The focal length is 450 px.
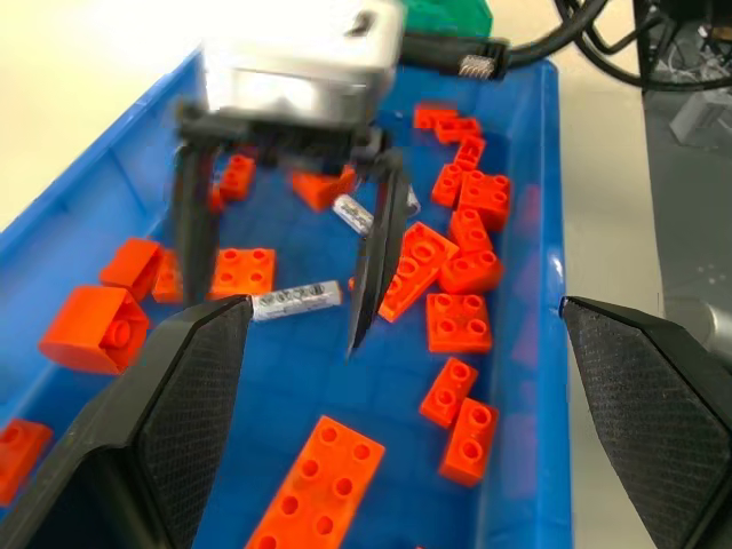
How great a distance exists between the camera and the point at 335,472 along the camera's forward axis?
0.17 metres

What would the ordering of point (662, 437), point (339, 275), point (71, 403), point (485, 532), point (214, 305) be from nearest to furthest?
1. point (662, 437)
2. point (214, 305)
3. point (485, 532)
4. point (71, 403)
5. point (339, 275)

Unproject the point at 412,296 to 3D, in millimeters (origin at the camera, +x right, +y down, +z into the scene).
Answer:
(23, 10, 226)

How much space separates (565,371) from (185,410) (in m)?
0.13

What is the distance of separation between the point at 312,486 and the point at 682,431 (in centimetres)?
13.4

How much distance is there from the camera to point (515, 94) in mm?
300

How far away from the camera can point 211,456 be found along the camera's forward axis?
2.96 inches

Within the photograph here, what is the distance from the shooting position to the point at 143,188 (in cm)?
24.6

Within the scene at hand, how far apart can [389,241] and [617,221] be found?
181 mm

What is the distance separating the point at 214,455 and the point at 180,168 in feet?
0.39

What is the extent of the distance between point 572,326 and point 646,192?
0.823 ft

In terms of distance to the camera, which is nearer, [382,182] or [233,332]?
[233,332]

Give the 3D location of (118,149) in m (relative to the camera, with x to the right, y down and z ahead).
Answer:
(-0.124, -0.064, 0.222)

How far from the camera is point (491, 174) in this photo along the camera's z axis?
0.29m

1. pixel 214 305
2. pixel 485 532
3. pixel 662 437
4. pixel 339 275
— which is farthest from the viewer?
pixel 339 275

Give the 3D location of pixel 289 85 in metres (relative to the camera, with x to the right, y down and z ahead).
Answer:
(-0.020, -0.050, 0.117)

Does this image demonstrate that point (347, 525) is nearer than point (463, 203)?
Yes

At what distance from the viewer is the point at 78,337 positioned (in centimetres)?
18.3

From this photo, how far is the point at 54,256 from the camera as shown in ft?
0.65

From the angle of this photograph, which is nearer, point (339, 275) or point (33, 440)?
point (33, 440)

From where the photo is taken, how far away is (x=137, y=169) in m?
0.24

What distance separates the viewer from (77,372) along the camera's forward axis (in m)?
0.20

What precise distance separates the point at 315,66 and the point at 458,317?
0.458 ft
